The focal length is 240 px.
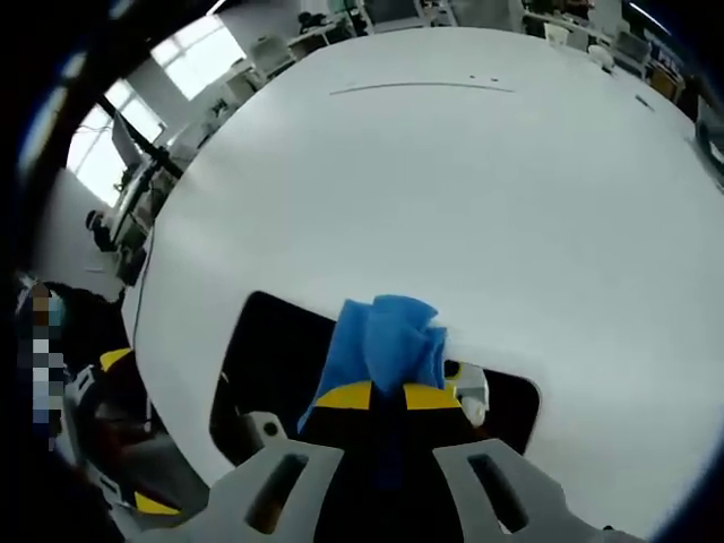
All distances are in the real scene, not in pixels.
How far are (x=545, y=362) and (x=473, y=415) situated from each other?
2.21 inches

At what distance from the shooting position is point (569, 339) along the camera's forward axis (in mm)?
110

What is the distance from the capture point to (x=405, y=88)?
0.264 m

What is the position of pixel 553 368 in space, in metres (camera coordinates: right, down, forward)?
(0.110, 0.057, 0.108)

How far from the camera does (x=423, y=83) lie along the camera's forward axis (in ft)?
0.857

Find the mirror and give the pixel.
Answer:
(266, 362)

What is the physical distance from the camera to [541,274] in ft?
0.430

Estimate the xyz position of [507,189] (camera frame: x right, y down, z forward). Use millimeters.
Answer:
(106, -69, 161)

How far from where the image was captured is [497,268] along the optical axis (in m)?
0.142

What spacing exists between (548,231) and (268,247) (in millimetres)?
239

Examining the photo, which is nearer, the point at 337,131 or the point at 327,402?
the point at 327,402

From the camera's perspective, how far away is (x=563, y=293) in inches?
4.77

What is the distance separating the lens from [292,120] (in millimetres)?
319

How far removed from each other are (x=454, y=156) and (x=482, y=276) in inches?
4.61

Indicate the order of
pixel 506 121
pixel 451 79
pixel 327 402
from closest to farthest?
1. pixel 327 402
2. pixel 506 121
3. pixel 451 79

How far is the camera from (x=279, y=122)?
0.332 meters

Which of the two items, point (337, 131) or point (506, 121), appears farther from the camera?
point (337, 131)

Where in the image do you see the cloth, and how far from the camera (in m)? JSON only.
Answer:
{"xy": [387, 339], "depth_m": 0.106}

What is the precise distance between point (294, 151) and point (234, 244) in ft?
0.470
